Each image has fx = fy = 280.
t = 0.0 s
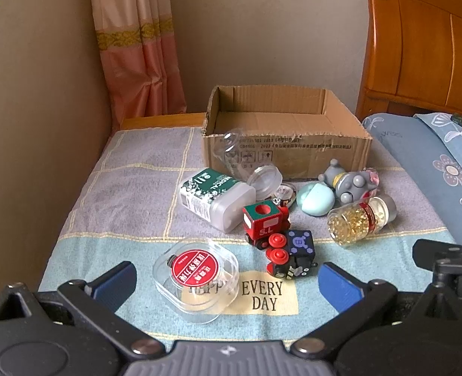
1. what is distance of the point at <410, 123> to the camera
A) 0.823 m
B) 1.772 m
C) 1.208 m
A)
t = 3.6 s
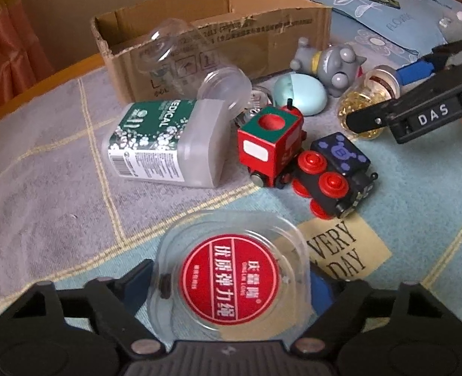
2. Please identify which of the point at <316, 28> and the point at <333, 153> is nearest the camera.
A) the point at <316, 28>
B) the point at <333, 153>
B)
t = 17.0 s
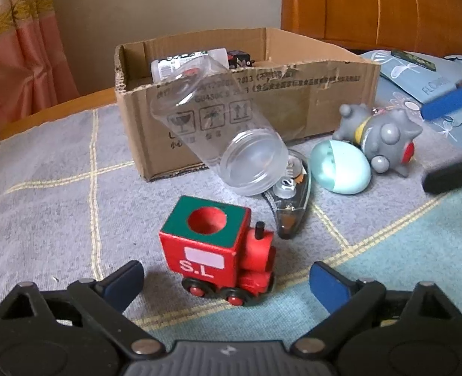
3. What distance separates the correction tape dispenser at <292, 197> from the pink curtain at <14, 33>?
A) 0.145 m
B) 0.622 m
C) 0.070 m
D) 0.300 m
B)
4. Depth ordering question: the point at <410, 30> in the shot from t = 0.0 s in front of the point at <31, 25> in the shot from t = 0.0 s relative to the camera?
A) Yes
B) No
B)
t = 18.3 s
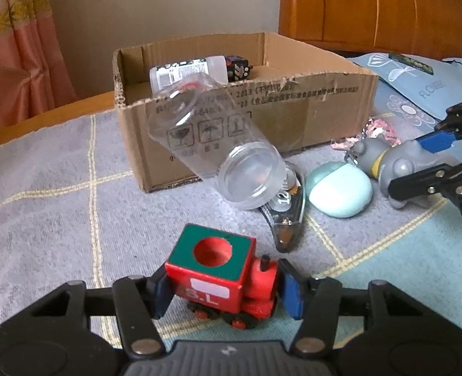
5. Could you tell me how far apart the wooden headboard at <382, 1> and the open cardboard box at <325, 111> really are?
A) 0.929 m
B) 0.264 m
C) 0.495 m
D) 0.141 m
A)
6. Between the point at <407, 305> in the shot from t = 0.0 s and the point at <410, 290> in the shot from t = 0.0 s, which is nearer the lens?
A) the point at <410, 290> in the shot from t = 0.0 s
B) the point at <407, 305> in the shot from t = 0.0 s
B)
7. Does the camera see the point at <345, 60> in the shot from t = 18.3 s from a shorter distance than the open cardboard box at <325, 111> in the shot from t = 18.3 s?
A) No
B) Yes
A)
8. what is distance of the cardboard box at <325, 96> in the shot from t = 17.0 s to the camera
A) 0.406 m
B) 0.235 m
B)
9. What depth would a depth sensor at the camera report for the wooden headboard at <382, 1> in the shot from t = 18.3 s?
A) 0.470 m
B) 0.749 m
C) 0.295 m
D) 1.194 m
B)
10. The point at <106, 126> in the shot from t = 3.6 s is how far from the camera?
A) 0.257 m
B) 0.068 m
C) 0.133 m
A)
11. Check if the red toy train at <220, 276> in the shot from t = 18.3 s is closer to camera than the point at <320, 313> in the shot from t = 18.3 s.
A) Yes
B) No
B)
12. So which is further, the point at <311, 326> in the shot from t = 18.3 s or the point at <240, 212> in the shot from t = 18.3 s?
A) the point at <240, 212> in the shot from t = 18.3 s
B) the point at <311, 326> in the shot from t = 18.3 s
A)
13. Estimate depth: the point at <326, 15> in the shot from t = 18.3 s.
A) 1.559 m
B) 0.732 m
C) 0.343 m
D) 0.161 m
B)
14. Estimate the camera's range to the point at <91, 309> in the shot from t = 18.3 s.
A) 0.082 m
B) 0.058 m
A)
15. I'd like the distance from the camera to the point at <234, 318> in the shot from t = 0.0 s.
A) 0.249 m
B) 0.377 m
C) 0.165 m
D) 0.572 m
A)
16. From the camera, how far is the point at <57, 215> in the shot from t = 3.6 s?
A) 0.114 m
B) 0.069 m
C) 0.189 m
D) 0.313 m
C)
